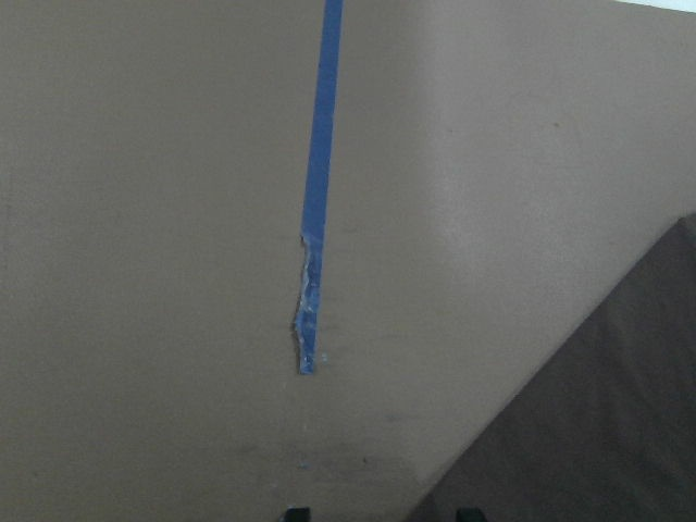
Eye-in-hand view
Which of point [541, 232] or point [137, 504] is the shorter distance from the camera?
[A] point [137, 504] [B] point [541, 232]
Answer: A
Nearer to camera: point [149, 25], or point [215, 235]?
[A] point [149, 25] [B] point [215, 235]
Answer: B
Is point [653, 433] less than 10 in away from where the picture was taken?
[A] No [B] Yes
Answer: B
